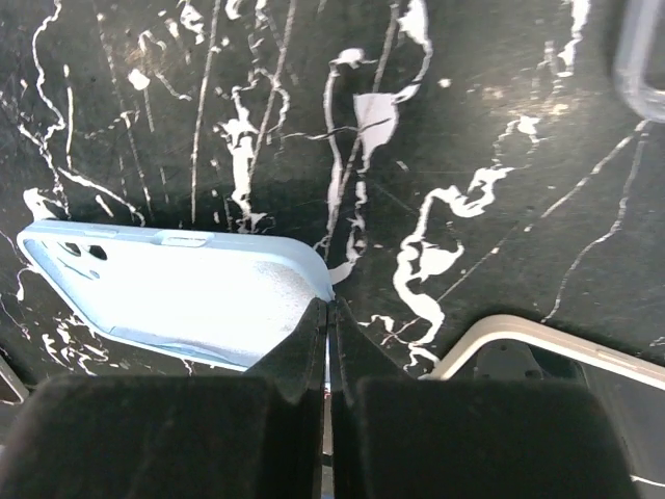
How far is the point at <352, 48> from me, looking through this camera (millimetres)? 117 millimetres
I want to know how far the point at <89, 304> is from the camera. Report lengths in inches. 8.6 inches
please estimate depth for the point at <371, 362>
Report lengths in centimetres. 8.7 centimetres
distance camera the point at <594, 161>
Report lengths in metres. 0.124 metres
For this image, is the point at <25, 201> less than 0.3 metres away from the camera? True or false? True
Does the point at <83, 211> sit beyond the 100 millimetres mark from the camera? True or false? True
